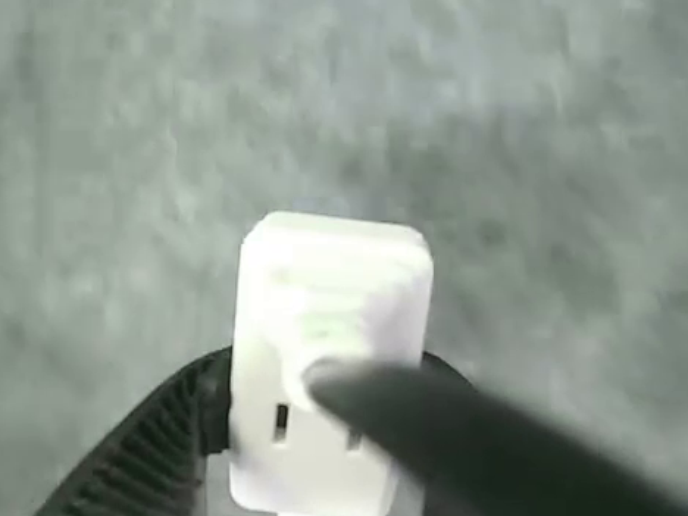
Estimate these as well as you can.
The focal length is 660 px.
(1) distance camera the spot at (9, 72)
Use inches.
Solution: Approximately 5 inches.
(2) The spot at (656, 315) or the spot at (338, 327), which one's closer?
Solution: The spot at (338, 327).
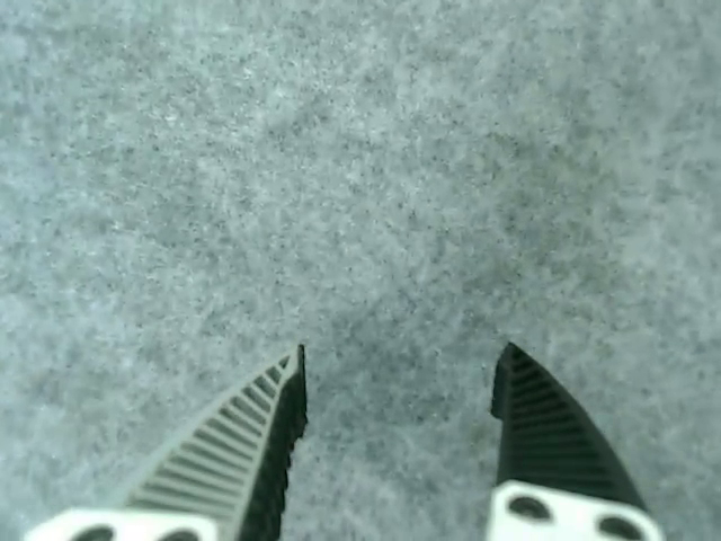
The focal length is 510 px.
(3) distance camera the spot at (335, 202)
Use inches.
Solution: Approximately 6 inches.
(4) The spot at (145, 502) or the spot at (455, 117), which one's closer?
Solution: The spot at (145, 502).
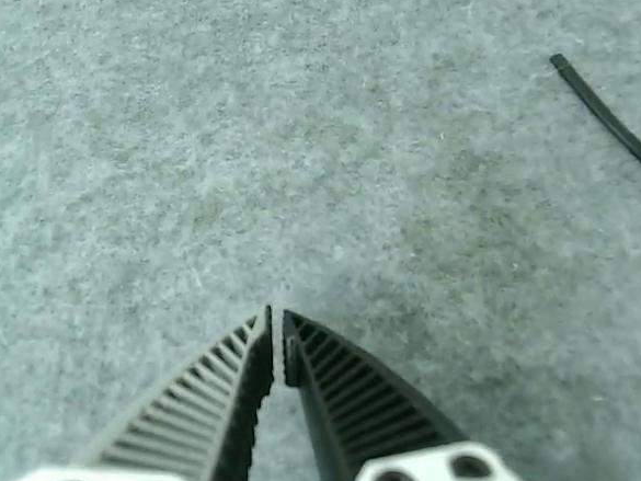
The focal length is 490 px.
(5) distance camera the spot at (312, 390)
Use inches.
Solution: Approximately 4 inches.
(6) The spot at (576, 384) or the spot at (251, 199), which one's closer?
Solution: The spot at (576, 384).
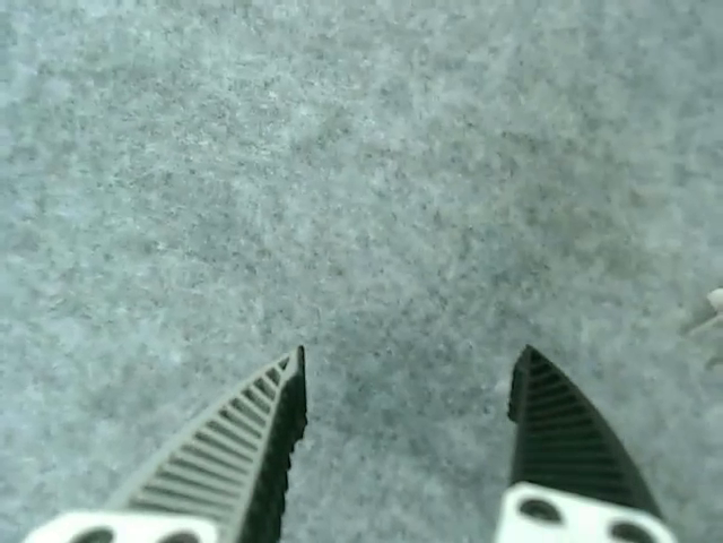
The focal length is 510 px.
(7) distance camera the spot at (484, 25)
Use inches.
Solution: Approximately 6 inches.
